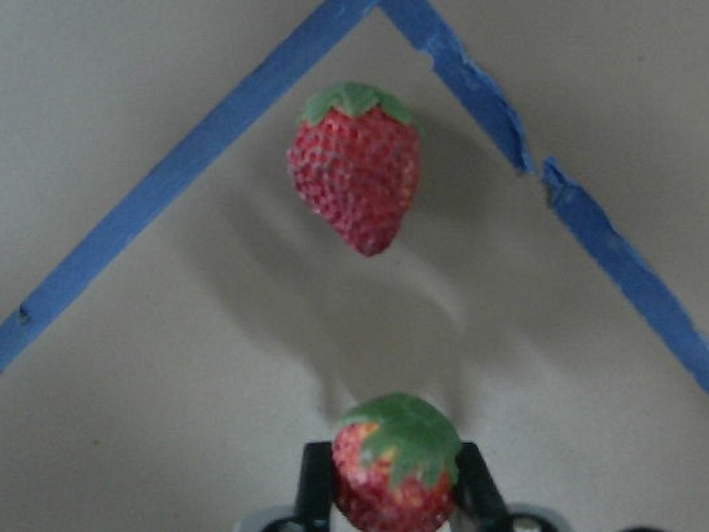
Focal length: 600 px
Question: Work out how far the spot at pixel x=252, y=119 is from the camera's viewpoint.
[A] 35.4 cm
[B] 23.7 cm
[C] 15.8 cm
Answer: [C]

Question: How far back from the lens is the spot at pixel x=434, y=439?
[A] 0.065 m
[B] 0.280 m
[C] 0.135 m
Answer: [C]

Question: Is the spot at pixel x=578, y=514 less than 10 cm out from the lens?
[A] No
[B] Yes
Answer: [A]

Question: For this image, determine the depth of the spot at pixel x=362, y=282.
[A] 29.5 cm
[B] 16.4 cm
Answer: [B]

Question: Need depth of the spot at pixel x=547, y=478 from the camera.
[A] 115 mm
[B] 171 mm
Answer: [B]

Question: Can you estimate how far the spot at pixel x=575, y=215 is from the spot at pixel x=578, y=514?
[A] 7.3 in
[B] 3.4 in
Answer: [B]

